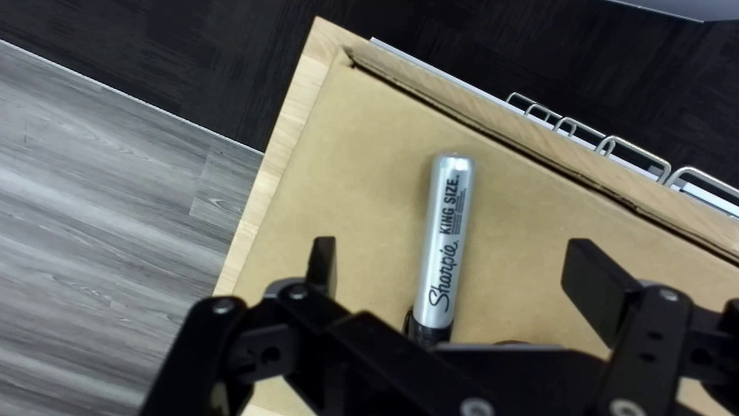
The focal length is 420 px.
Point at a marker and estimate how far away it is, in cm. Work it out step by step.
Pixel: (427, 328)
Edges: (423, 247), (461, 253)
Apparent span = sqrt((461 - 423)^2 + (253 - 247)^2) = 38 px
Physical span ≈ 1.9 cm
Depth = focal length * physical span / apparent span = 420 * 1.9 / 38 = 21.0 cm
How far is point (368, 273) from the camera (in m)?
0.23
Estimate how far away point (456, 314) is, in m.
0.24
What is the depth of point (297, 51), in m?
1.06
